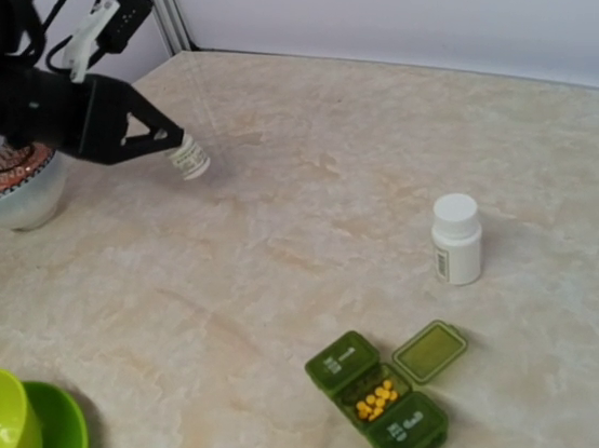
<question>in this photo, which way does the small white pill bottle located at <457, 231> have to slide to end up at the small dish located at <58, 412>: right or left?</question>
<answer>Left.</answer>
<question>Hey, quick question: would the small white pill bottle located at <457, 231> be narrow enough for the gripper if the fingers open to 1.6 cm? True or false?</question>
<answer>False.</answer>
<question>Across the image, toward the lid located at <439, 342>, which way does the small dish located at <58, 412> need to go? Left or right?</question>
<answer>Right.</answer>
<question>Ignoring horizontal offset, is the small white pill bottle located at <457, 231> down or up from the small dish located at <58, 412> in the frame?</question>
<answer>Up.</answer>
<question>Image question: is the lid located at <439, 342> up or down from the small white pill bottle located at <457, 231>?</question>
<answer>Down.</answer>
